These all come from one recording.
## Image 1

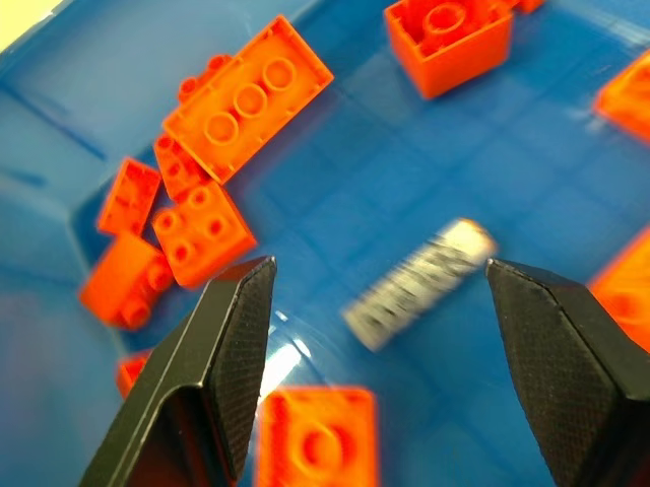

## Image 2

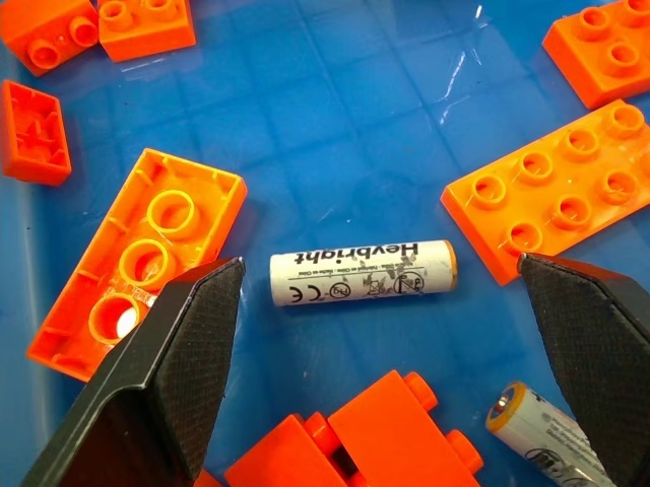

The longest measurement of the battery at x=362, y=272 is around 1.9 inches.
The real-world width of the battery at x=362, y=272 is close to 0.5 inches.
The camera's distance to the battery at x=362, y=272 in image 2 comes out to 4.1 inches.
